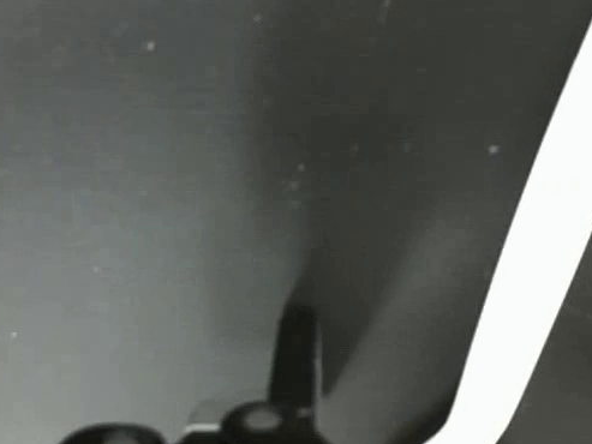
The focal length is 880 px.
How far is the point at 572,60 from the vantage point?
145 mm

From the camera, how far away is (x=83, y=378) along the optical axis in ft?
0.554

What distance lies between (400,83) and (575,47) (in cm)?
2.9

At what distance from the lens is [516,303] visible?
16.0 centimetres

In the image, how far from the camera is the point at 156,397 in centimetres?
17.0

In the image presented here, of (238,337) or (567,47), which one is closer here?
(567,47)

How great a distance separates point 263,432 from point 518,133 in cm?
6.8

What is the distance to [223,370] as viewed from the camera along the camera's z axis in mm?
168

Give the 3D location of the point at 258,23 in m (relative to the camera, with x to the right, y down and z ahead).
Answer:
(-0.006, -0.032, 0.145)

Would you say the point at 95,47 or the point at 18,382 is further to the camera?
the point at 18,382

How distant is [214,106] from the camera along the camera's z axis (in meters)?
0.150

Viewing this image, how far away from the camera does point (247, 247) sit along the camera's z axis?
6.24 inches

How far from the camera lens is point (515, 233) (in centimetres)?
15.6

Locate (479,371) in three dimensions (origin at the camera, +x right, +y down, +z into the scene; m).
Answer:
(0.035, 0.028, 0.165)

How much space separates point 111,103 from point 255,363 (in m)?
0.055
